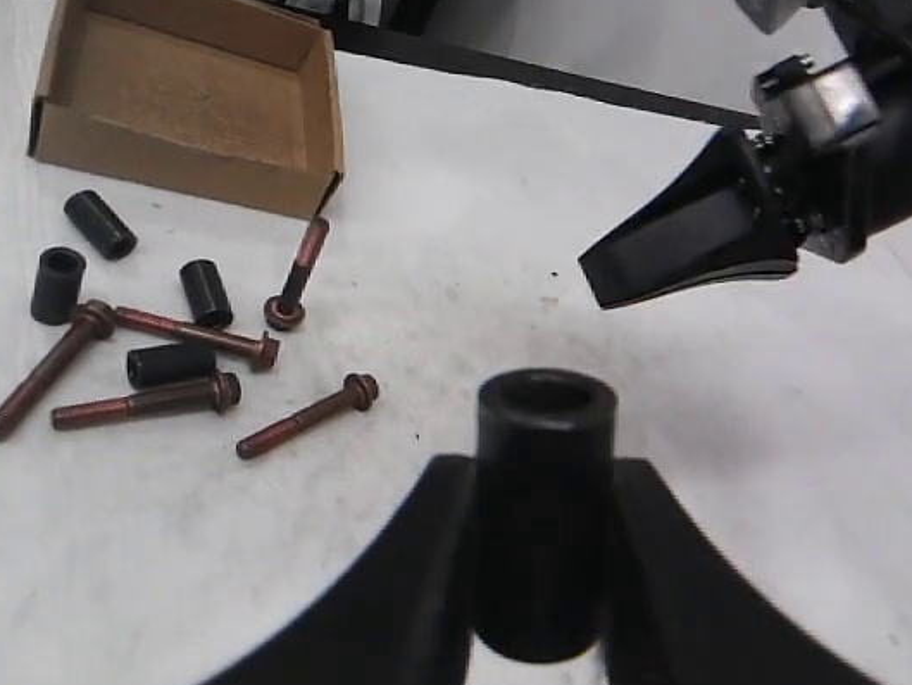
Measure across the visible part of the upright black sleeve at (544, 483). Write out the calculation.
Real span ≈ 3.7 cm
Endpoints: (538, 663), (548, 370)
Apparent span = √((548 − 538)² + (663 − 370)²) = 293 px
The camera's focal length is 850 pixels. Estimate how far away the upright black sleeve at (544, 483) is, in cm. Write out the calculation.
Depth = focal length × real span / apparent span = 850 × 3.7 / 293 = 10.7 cm
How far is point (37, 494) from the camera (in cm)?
32.7
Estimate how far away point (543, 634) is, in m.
0.11
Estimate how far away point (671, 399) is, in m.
0.55
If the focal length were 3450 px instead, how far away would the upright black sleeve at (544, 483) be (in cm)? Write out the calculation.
Depth = focal length × real span / apparent span = 3450 × 3.7 / 293 = 43.6 cm
